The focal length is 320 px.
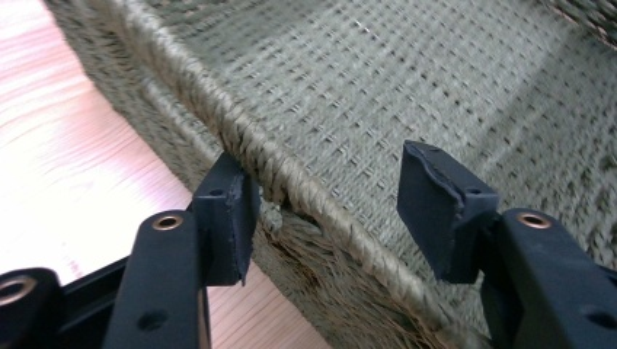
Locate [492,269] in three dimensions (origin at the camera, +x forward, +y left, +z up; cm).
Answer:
(7.3, -4.3, -2.2)

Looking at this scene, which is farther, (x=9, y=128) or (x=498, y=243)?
(x=9, y=128)

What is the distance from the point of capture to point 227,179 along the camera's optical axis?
8.2 cm

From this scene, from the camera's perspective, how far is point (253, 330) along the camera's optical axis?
0.534 feet

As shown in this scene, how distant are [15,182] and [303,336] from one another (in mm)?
178

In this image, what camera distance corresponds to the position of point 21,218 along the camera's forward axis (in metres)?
0.16

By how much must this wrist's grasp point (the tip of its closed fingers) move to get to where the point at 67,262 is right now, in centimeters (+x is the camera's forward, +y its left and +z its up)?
(4.8, 13.2, -4.3)

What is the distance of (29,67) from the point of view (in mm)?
204

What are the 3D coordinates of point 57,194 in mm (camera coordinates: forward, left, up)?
(172, 138, -11)

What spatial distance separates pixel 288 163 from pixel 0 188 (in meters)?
0.18

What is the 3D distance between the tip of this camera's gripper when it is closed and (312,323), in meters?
0.09

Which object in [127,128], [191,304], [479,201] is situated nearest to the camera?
[191,304]

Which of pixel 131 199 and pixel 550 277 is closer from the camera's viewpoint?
pixel 550 277

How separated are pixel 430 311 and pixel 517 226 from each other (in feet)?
0.09

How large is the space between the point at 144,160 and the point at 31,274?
142 mm

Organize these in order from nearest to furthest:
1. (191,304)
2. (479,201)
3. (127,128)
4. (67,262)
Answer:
1. (191,304)
2. (479,201)
3. (67,262)
4. (127,128)

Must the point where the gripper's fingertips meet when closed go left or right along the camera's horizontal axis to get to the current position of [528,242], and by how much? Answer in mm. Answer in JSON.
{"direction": "right", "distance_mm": 35}

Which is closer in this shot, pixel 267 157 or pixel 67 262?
pixel 267 157

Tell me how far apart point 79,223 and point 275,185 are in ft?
0.46

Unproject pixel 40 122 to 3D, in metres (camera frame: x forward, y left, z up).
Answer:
(0.188, 0.162, 0.031)

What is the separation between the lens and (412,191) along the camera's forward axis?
0.312 feet

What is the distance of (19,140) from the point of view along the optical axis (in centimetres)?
18.2

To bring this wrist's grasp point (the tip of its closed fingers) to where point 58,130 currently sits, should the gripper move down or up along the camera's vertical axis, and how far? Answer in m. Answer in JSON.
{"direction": "up", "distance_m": 0.029}

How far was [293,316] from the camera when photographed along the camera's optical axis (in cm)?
16.9

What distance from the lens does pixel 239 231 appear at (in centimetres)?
8.0

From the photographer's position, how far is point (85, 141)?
18.8 centimetres
